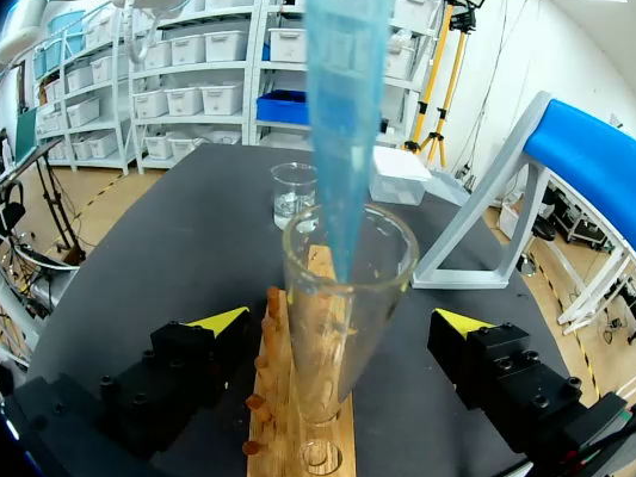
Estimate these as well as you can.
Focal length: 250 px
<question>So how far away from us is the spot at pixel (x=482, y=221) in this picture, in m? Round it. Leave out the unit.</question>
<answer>0.4</answer>
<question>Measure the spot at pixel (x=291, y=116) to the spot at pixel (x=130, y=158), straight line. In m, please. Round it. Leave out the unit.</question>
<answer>1.8</answer>
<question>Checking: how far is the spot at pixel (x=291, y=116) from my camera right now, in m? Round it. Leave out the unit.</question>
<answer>1.5</answer>
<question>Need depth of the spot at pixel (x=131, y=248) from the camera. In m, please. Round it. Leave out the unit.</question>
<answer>0.3</answer>
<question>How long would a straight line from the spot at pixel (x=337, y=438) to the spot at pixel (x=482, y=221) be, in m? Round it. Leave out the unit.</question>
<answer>0.5</answer>
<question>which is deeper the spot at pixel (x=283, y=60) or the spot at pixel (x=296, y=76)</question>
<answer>spot at pixel (x=296, y=76)</answer>
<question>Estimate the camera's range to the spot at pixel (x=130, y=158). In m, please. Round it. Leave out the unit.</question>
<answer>1.9</answer>
